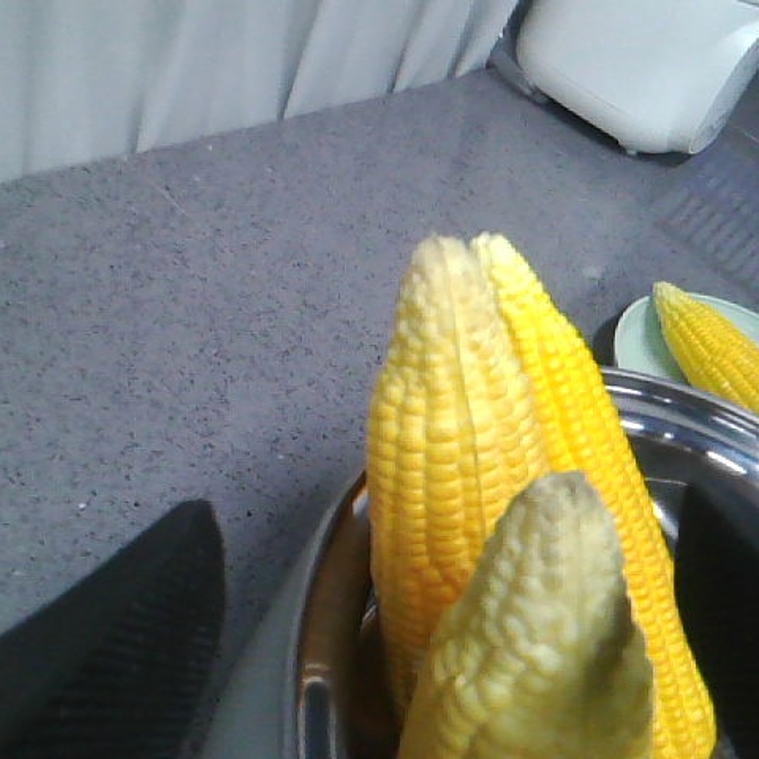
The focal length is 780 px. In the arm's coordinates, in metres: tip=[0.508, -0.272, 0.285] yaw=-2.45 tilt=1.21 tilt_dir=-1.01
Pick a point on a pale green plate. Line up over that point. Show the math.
Pale green plate: pixel (639, 340)
Where the gripper would land: (325, 724)
Error right in the picture ≈ 0.219 m
Error up in the picture ≈ 0.325 m
Picture right, in the arm's axes = (cos(yaw), sin(yaw)) = (cos(-2.45), sin(-2.45)) = (-0.770, -0.638)
Picture up, in the arm's axes = (-sin(yaw), cos(yaw)) = (0.638, -0.770)
Move = error right × picture right + error up × picture up = 0.219 × (-0.770, -0.638) + 0.325 × (0.638, -0.770) = (0.039, -0.390) m
Goal = tip + move = (0.508, -0.272) + (0.039, -0.390) = (0.547, -0.662) m
Distance to move = √(0.039² + (-0.390)²) = 0.392 m
Lined up to begin with (within 0.02 m)? 0.392 ≥ 0.02, so no
